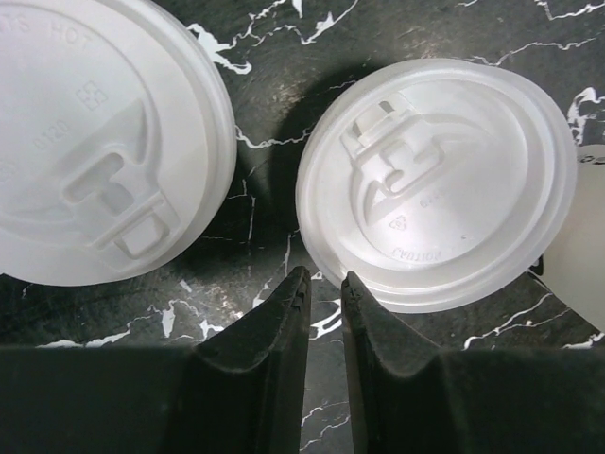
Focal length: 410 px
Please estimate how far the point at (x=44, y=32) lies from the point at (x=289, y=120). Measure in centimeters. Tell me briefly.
The estimated distance from the point at (x=289, y=120) to the point at (x=44, y=32) is 7.5 cm.

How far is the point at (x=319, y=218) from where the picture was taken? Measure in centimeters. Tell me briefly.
The camera sees the point at (x=319, y=218) at a depth of 13.6 cm.

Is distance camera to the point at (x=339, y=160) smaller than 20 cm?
yes

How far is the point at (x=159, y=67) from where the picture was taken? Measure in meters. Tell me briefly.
The camera sees the point at (x=159, y=67) at a depth of 0.110 m.

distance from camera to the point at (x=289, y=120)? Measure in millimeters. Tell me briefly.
Relative to the camera, the point at (x=289, y=120) sits at a depth of 150 mm.

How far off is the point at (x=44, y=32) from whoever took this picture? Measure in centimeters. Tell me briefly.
Seen from the camera, the point at (x=44, y=32) lies at a depth of 10.3 cm.

